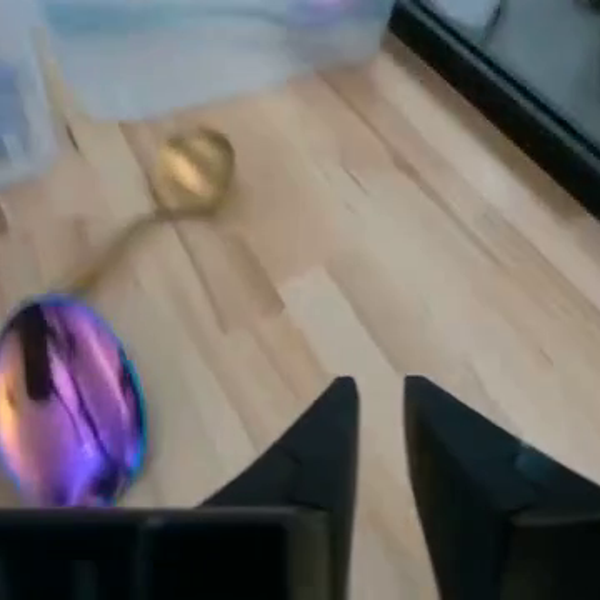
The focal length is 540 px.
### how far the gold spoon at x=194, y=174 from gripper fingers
Estimated at 15.9 centimeters.

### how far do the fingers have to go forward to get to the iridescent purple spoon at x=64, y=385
3.0 centimeters along the approach axis.

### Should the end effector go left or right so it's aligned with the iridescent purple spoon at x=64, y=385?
For the iridescent purple spoon at x=64, y=385, it's left.

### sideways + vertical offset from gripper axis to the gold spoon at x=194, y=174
Go 7.2 centimeters to the left and 2.6 centimeters up.

